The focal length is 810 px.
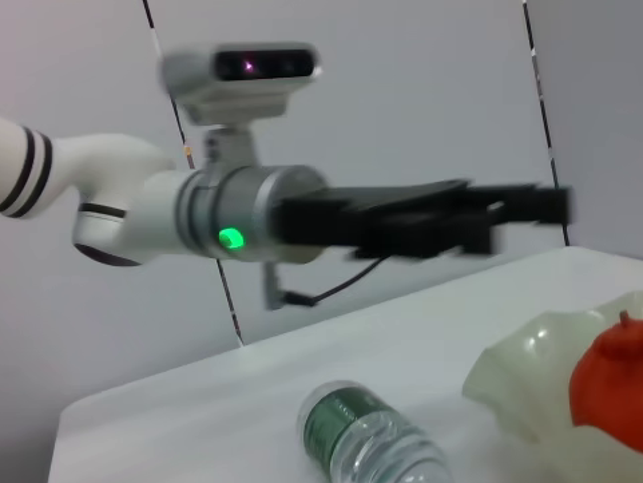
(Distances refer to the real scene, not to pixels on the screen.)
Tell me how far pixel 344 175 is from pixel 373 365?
0.832 ft

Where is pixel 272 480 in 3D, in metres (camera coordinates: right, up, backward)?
(-0.033, -0.162, -0.550)

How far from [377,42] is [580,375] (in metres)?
0.510

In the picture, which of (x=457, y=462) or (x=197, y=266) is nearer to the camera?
(x=457, y=462)

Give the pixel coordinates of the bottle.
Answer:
[385, 470]

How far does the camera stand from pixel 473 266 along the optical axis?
0.947 m

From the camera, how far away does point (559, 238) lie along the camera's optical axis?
955 mm

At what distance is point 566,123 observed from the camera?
0.891 meters

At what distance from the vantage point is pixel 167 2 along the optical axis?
82.9 centimetres

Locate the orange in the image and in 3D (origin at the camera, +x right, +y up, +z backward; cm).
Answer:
(639,390), at (17.9, -8.4, -44.9)

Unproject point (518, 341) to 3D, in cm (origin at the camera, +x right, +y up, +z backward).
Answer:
(13.4, -6.8, -54.4)

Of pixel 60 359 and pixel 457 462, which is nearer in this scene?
pixel 457 462

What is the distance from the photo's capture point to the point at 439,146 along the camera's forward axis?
910 millimetres

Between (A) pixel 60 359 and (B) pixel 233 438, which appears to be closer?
(B) pixel 233 438

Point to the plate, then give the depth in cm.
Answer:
(532, 376), 53.0 cm

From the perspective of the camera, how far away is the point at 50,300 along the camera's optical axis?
0.841 m

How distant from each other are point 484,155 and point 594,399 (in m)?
0.501

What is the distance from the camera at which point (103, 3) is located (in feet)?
2.673

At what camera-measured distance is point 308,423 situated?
0.510m

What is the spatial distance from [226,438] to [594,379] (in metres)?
0.304
